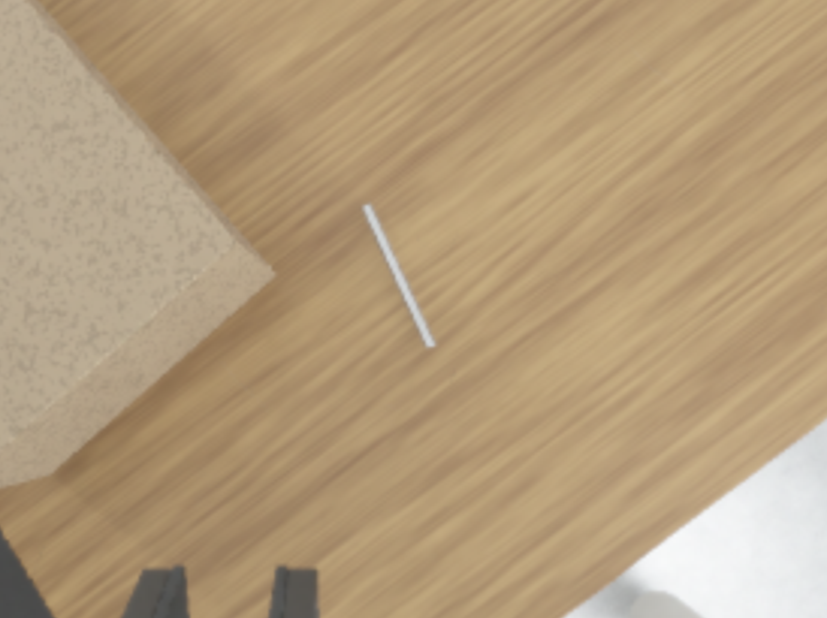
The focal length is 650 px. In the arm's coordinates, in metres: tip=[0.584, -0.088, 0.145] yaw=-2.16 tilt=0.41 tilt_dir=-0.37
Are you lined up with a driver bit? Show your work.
Driver bit: at (399, 275)
Where the gripper would land: (346, 454)
Offset right in the image ~ 0.027 m
Offset up in the image ~ 0.087 m
Image right, in the arm's axes = (cos(yaw), sin(yaw)) = (cos(-2.16), sin(-2.16)) = (-0.556, -0.831)
Image up, in the arm's axes = (-sin(yaw), cos(yaw)) = (0.831, -0.556)
Move = offset right * image right + offset up * image up = 0.027 * (-0.556, -0.831) + 0.087 * (0.831, -0.556) = (0.057, -0.071) m
Goal = tip + move = (0.584, -0.088) + (0.057, -0.071) = (0.641, -0.159) m
Length of the move = sqrt(0.057**2 + (-0.071)**2) = 0.091 m
Lined up (within 0.02 m)? 0.091 >= 0.02, so no
